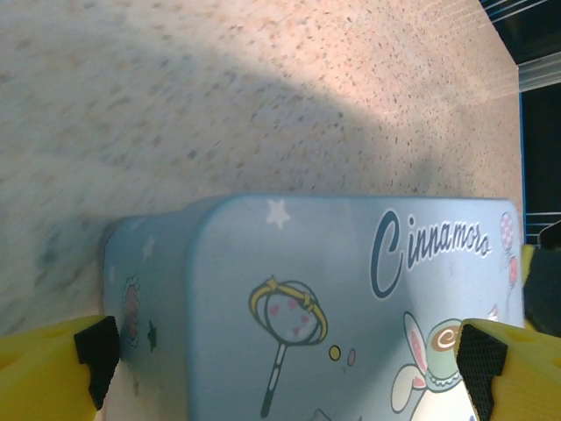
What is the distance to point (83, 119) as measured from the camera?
0.369ft

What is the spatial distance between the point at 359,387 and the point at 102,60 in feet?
0.43

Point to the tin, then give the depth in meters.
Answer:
[351, 298], 0.088 meters

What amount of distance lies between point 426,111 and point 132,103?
0.870ft

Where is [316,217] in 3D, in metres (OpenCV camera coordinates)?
(0.009, 0.002, 0.082)

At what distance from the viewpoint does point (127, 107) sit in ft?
0.40

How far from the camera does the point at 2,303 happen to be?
0.10 meters

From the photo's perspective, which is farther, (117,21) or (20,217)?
(117,21)

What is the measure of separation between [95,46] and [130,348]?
10.0 centimetres

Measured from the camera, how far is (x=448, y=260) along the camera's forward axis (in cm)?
11.9

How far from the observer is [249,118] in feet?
0.53

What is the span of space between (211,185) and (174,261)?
80mm

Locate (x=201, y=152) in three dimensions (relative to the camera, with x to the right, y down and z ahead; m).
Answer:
(-0.033, -0.024, 0.143)

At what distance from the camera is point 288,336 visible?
75mm

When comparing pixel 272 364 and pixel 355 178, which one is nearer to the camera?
pixel 272 364

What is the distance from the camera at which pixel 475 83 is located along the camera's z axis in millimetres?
413

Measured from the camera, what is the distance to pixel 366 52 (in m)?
0.24

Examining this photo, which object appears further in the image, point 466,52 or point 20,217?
point 466,52
